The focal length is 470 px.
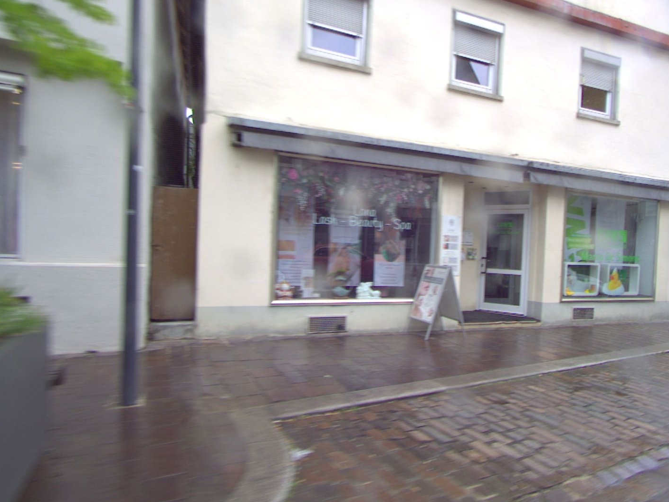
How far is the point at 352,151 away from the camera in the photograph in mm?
7218

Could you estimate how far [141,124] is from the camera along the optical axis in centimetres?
624

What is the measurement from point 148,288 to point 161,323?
0.54m

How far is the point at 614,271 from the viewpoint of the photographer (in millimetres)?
10045

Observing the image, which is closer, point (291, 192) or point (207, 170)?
point (207, 170)

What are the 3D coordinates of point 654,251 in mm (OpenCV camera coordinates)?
(7076, 12, 9904)

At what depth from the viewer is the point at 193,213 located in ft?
22.1

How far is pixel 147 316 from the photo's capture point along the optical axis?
21.3 feet

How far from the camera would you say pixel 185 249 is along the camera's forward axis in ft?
22.3

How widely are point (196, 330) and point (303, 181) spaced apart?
8.81 feet

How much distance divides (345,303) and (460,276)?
3422 millimetres

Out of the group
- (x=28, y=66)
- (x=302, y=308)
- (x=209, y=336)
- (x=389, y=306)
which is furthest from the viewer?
(x=389, y=306)

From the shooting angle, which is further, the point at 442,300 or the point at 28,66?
the point at 442,300

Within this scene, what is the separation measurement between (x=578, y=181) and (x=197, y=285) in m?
7.10

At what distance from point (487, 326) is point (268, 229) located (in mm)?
4206

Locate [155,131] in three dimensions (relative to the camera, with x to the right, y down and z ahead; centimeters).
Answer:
(-294, -189, 799)

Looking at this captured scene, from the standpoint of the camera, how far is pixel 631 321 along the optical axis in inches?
373

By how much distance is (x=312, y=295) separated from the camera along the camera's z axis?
285 inches

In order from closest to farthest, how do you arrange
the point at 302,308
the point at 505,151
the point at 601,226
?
the point at 302,308
the point at 505,151
the point at 601,226

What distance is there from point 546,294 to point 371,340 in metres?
3.86

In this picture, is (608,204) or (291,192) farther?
(608,204)

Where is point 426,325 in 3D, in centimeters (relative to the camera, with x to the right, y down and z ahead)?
(155, 121, 778)

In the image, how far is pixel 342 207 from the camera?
316 inches
